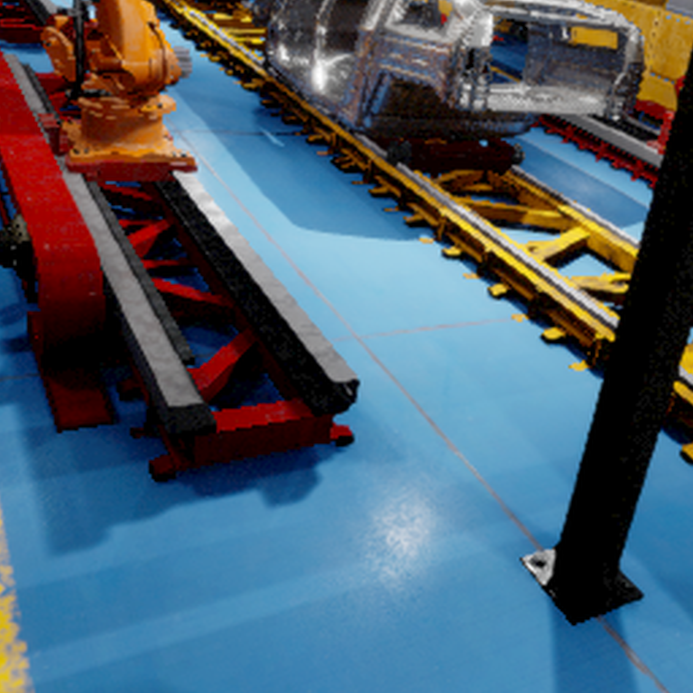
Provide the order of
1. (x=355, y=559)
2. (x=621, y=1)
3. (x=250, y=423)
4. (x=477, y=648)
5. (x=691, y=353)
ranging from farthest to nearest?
1. (x=621, y=1)
2. (x=691, y=353)
3. (x=250, y=423)
4. (x=355, y=559)
5. (x=477, y=648)

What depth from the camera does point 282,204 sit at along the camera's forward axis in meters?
6.96

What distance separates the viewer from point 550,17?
601 cm

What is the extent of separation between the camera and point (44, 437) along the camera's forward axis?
410cm

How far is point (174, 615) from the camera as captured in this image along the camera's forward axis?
10.7 ft

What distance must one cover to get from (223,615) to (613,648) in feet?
4.68

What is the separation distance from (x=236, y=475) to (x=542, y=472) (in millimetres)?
1417

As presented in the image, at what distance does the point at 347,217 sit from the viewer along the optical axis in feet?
22.5

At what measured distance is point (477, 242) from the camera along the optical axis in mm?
6445

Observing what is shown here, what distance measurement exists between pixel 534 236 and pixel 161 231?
2.98m

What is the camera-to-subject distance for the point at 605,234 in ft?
21.8

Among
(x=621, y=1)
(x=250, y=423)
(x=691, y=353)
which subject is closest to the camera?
(x=250, y=423)

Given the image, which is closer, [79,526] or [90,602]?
[90,602]

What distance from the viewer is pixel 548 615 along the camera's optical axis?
132 inches

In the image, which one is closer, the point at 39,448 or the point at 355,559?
the point at 355,559

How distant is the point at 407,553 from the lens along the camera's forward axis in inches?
142

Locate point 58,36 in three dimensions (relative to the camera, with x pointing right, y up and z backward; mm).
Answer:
(-1792, 2018, -5887)

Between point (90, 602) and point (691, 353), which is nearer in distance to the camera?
point (90, 602)

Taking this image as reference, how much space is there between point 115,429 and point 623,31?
188 inches

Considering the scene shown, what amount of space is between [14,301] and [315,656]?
2906mm

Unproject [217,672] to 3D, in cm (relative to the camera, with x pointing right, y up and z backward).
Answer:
(-38, -105, -307)

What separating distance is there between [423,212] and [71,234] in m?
3.18

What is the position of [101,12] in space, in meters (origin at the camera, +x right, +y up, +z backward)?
(-1.43, 2.05, -5.48)
